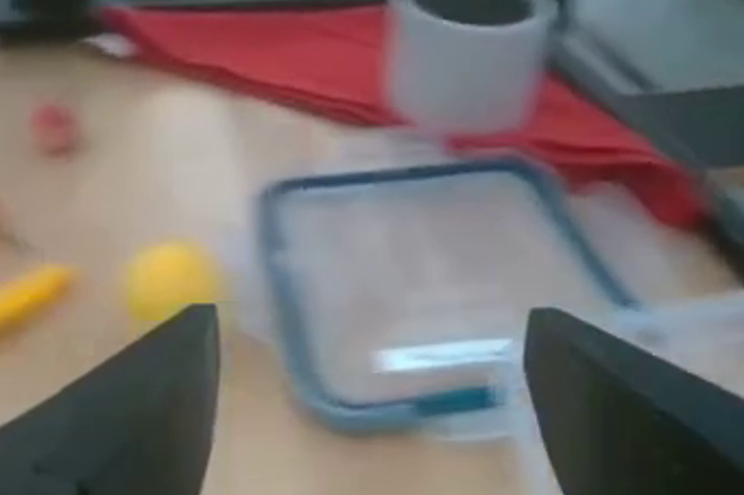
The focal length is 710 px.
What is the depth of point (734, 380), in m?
0.315
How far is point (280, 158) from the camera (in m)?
0.440
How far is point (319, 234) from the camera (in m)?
0.377
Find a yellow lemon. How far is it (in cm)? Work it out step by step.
Location: (169, 278)
Edges: (125, 294), (214, 264)
Size in the image = √((214 - 125)² + (294 - 264)²) = 94 px
Actual size ≈ 4.0 cm
Distance = focal length × actual size / size in the image = 710 × 4.0 / 94 = 30.2 cm
